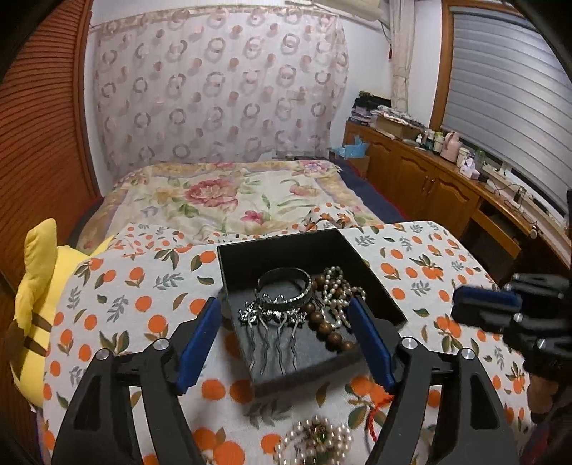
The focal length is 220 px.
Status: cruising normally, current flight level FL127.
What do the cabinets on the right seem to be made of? They seem to be made of wood.
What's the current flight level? The current flight level is FL127.
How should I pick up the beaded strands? Gently, without pulling or snagging them.
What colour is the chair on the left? Bright yellow.
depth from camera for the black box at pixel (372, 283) Approximately 7.4 inches
